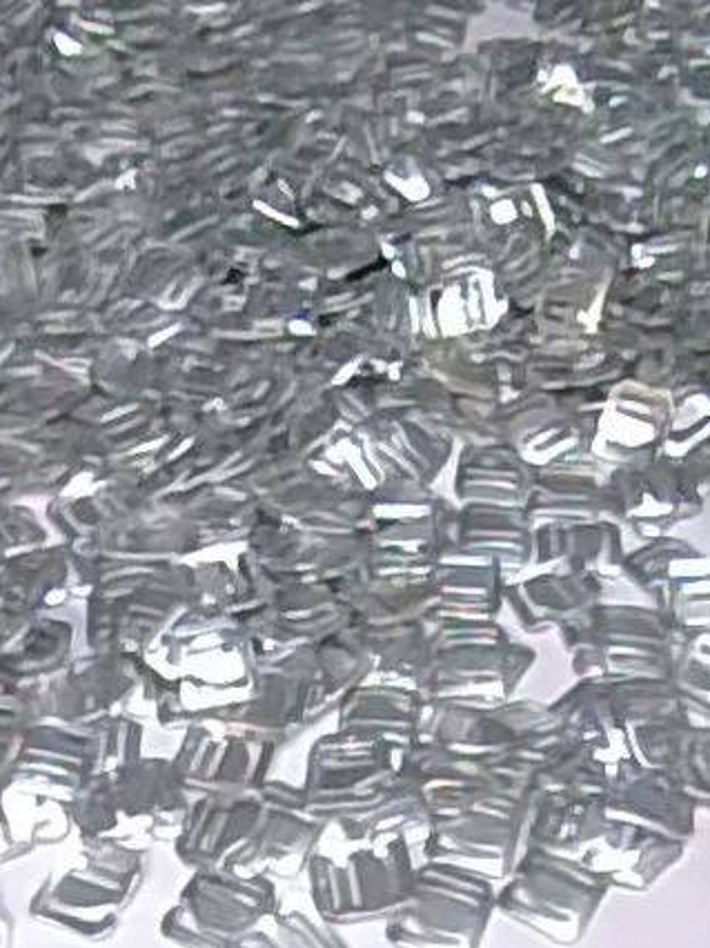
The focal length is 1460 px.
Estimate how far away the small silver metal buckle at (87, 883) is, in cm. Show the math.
Edges: (113, 841), (73, 931)
Real span: about 3.4 cm
Span in the image = sqrt((113 - 73)^2 + (931 - 841)^2) = 98 px
Distance = focal length * real span / span in the image = 1460 * 3.4 / 98 = 50.7 cm
